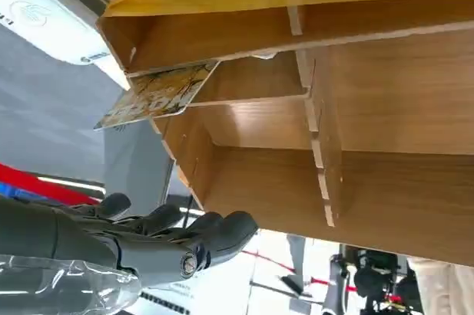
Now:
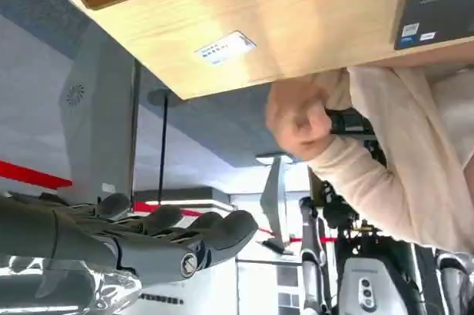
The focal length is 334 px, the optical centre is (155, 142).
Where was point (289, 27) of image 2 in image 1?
hidden
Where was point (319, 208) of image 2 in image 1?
[350, 266]
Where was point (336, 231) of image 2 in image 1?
[364, 300]
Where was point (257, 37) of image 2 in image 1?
hidden
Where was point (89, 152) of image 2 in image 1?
[126, 181]
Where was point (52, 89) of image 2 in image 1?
[101, 91]
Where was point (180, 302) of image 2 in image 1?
[186, 312]
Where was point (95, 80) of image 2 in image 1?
hidden
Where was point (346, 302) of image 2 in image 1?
out of view
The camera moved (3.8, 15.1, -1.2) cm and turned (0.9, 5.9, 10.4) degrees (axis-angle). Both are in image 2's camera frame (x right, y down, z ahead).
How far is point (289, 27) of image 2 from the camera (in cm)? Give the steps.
Match in image 1: hidden, so can't triangulate
Estimated depth ≈ 47.6 cm
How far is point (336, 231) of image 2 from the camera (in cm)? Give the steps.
Match in image 1: (364, 300)
Lens distortion: small
Corrected for the turn = (364, 300) rotated by (-0.9, -5.9, -10.4) degrees = (344, 261)
Disparity in y = 261 - 231 = 30 px
Pixels from centre = 261 - 142 = 119 px
Depth = (focal length * move down - pixels from centre * move ahead) / disparity = (334 * 15.1 - 119 * (-1.2)) / 30 = (5043.4 - (-142.8)) / 30 = 5186.2 / 30 = 172.9 cm
